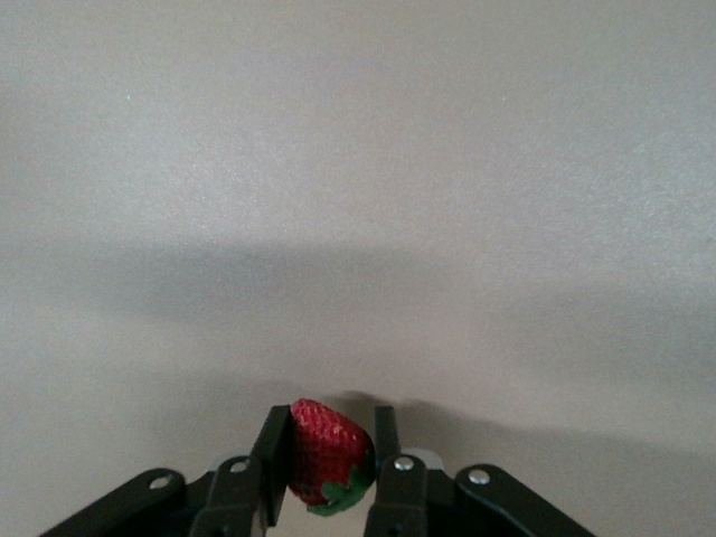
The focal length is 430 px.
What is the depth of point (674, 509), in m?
0.15
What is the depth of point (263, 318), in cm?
17.8
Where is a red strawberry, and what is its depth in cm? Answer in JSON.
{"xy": [333, 469], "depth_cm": 13.4}
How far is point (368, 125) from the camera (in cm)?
16.5
